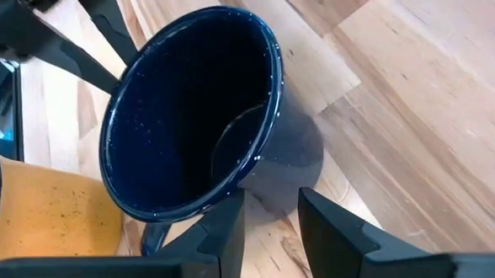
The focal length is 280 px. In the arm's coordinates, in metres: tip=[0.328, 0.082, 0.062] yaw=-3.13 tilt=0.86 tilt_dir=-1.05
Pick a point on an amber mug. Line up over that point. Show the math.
Amber mug: pixel (47, 215)
Going straight down, the gripper lands at: (325, 219)
Error right in the image: about -0.166 m
Error up in the image: about 0.004 m
Image right, in the arm's axes = (cos(yaw), sin(yaw)) = (cos(-3.13), sin(-3.13)) = (-1.000, -0.012)
Image up, in the arm's axes = (-sin(yaw), cos(yaw)) = (0.012, -1.000)
Move = error right * image right + error up * image up = -0.166 * (-1.000, -0.012) + 0.004 * (0.012, -1.000) = (0.166, -0.002) m
Target = tip + move = (0.328, 0.082) + (0.166, -0.002) = (0.494, 0.080) m
Distance to move = sqrt(0.166^2 + (-0.002)^2) = 0.166 m
Lined up already (within 0.02 m)? 0.166 >= 0.02, so no
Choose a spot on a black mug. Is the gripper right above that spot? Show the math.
Black mug: pixel (206, 131)
Going straight down, the gripper lands at: (325, 219)
Error right in the image: about -0.067 m
Error up in the image: about 0.060 m
Image right, in the arm's axes = (cos(yaw), sin(yaw)) = (cos(-3.13), sin(-3.13)) = (-1.000, -0.012)
Image up, in the arm's axes = (-sin(yaw), cos(yaw)) = (0.012, -1.000)
Move = error right * image right + error up * image up = -0.067 * (-1.000, -0.012) + 0.060 * (0.012, -1.000) = (0.068, -0.059) m
Target = tip + move = (0.328, 0.082) + (0.068, -0.059) = (0.396, 0.023) m
Distance to move = sqrt(0.068^2 + (-0.059)^2) = 0.090 m
Lined up (within 0.02 m)? 0.090 >= 0.02, so no
